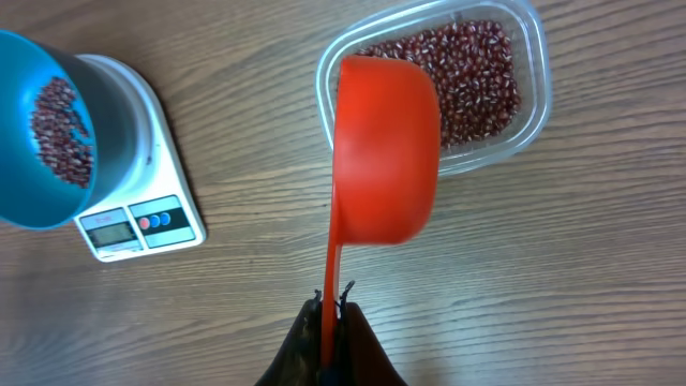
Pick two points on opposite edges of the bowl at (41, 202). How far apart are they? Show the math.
Actual size: about 14.8 cm
Edges: (68, 55), (68, 220)
Size in pixels = 220 - 55 = 165 px
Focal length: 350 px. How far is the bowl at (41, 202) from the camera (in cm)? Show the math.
Distance = focal length * actual size / size in pixels = 350 * 14.8 / 165 = 31.4 cm
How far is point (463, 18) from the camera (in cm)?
26.0
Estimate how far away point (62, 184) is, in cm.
36.1
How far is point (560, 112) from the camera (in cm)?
29.5
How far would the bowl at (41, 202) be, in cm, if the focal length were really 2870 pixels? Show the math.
Distance = focal length * actual size / size in pixels = 2870 * 14.8 / 165 = 257.4 cm
